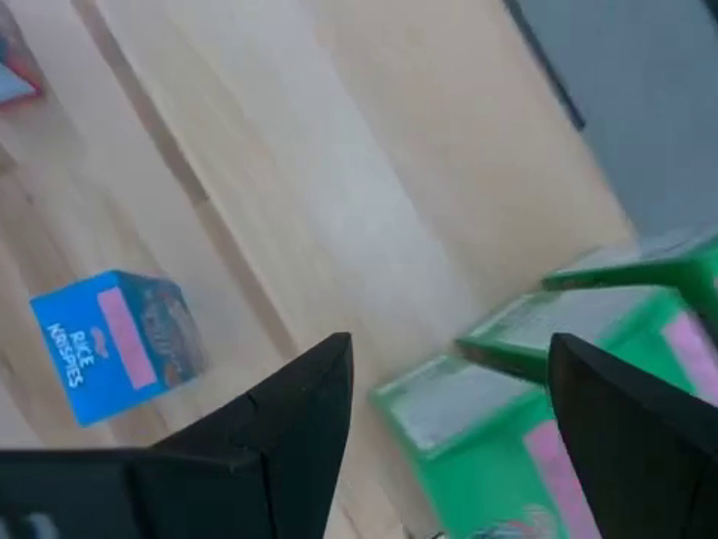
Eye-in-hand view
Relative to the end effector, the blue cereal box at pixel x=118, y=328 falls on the left.
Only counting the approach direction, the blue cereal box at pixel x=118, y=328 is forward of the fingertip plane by 5 inches.
